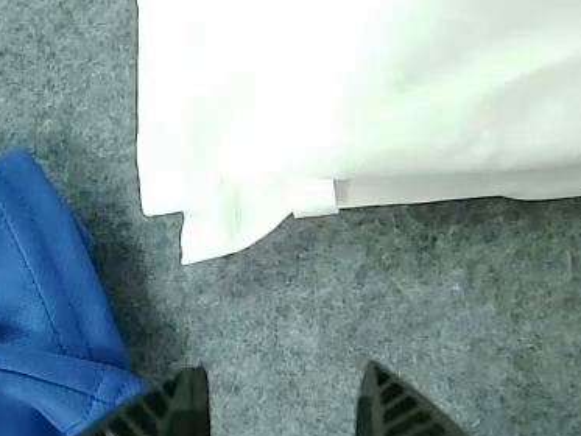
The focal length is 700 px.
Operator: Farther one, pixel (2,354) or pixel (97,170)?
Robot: Pixel (97,170).
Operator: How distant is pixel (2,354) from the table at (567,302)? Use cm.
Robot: 16.8 centimetres.
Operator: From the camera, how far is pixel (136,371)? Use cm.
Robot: 23.1 centimetres.
